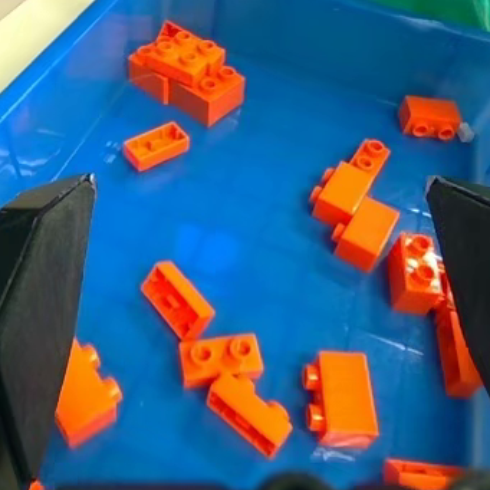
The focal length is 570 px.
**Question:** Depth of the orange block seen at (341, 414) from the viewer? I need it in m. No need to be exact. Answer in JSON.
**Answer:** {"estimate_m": 0.20}

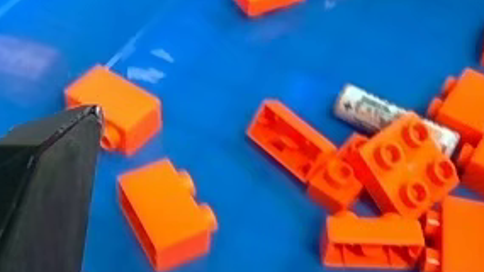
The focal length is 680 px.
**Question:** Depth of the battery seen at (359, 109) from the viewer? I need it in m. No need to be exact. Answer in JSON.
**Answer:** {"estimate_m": 0.25}

